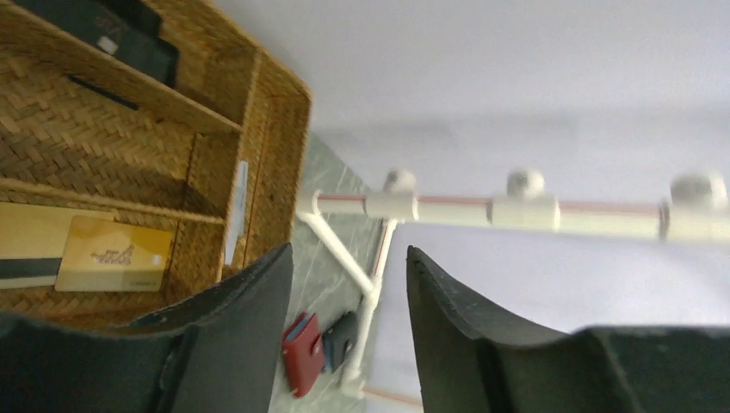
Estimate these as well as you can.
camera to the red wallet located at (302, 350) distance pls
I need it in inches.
approx. 21.1 inches
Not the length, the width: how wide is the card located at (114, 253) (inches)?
approx. 2.1 inches
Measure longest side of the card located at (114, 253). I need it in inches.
approx. 3.2 inches
